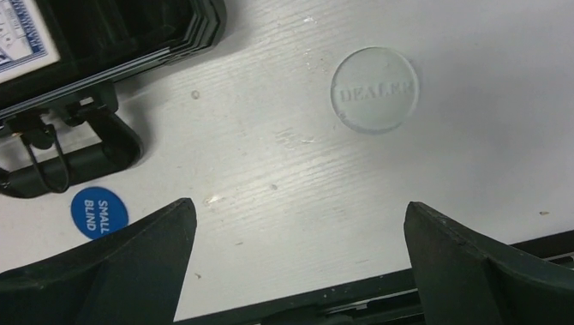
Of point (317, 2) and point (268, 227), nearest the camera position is point (317, 2).
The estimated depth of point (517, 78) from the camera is 22.7 cm.
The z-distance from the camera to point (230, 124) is 27.0 cm.
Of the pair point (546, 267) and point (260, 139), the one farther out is point (260, 139).
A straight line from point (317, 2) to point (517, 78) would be 13.7 cm long.
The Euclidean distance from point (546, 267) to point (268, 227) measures 22.4 cm.
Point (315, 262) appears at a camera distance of 29.2 cm.
